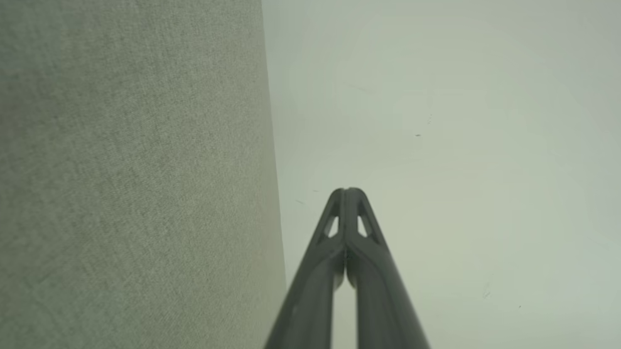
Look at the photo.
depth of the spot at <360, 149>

600 mm from the camera.

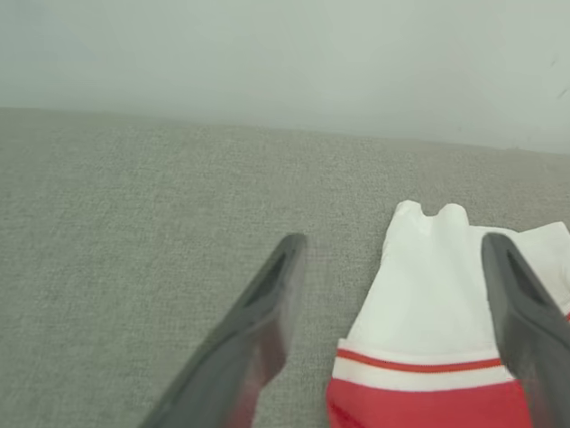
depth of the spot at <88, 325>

218 mm from the camera.

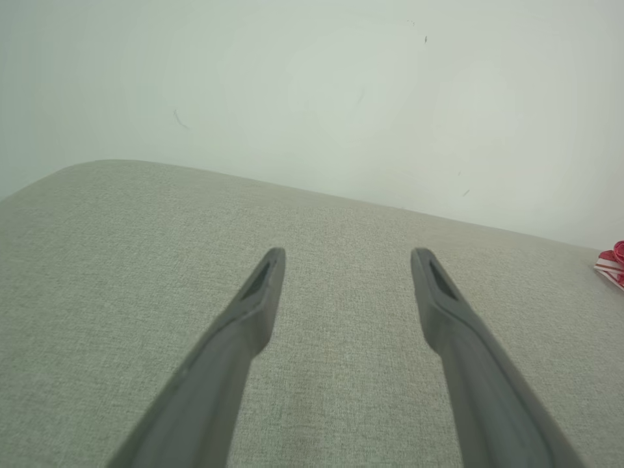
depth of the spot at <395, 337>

246 mm from the camera.

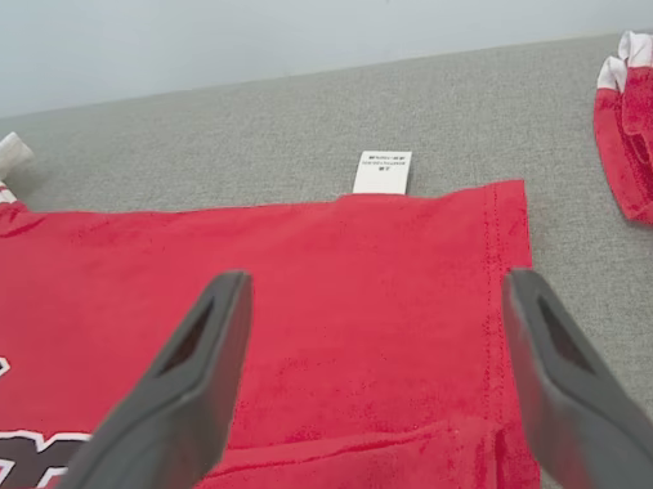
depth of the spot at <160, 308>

277 mm from the camera.

